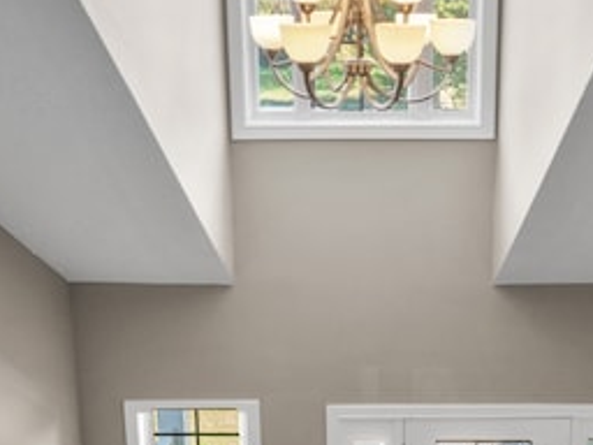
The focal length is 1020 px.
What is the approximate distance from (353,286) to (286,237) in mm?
417

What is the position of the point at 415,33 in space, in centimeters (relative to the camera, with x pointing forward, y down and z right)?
(298, -54, 35)

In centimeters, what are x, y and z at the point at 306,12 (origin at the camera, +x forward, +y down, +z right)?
(320, -64, 3)

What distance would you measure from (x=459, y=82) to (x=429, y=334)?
126 cm

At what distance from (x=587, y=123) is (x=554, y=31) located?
42 centimetres

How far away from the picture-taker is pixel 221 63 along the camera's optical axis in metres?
4.68

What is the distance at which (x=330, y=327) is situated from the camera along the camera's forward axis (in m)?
5.14

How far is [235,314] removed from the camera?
16.9 ft

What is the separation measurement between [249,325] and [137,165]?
71.9 inches

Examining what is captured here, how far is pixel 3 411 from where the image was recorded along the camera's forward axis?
4321 millimetres

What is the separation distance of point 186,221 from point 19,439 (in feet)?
4.16

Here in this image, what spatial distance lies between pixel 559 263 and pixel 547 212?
76 cm

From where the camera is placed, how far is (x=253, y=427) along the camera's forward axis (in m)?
5.31

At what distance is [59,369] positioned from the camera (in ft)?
16.5

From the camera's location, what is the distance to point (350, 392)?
17.2 feet

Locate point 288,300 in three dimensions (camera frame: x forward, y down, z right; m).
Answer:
(5.11, 0.39, -0.04)

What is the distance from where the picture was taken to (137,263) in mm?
4774

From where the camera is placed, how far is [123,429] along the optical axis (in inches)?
210
